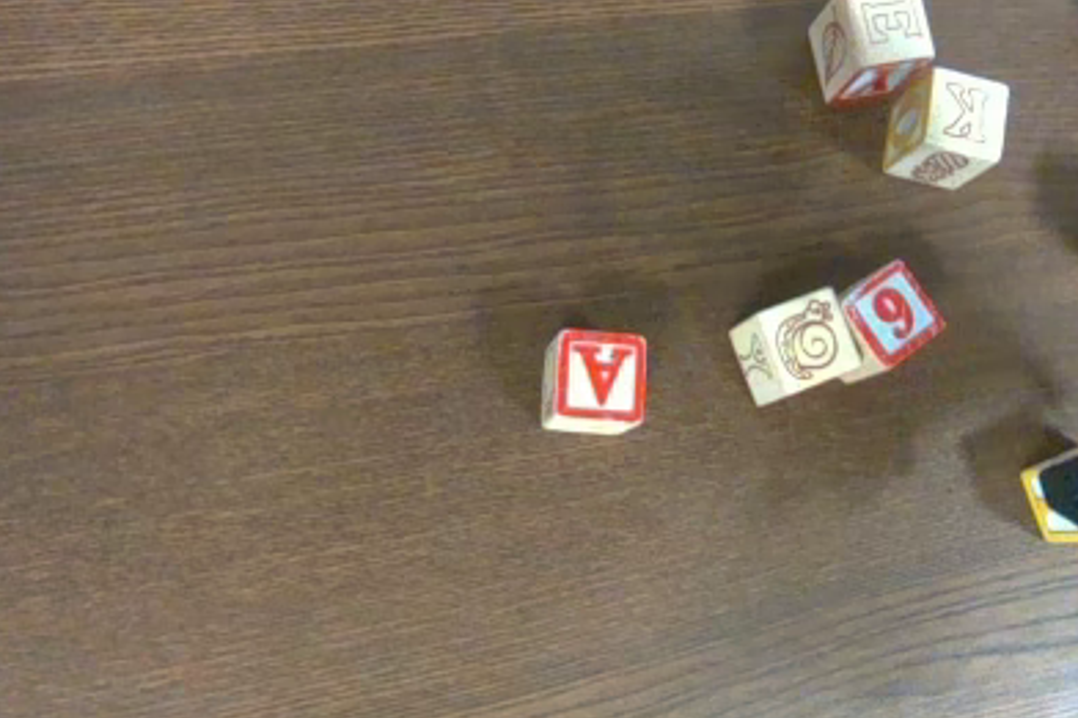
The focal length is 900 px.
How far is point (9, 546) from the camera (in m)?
0.292
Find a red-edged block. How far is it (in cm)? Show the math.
Position in the image: (595, 372)
Endpoints: (594, 331), (594, 433)
Size in the image = 433 - 331 = 102 px
Actual size ~ 3.4 cm
Distance = focal length * actual size / size in the image = 900 * 3.4 / 102 = 30.0 cm
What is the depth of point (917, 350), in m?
0.346
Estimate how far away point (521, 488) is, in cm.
31.9
